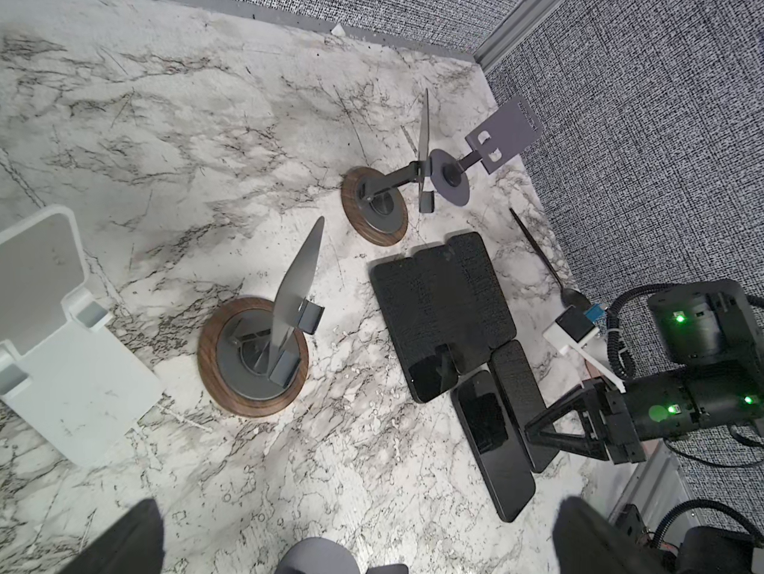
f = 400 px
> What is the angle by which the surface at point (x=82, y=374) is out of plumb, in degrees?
about 89 degrees
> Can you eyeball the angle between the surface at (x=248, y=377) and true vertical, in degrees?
about 84 degrees
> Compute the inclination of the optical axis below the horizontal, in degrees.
about 47 degrees
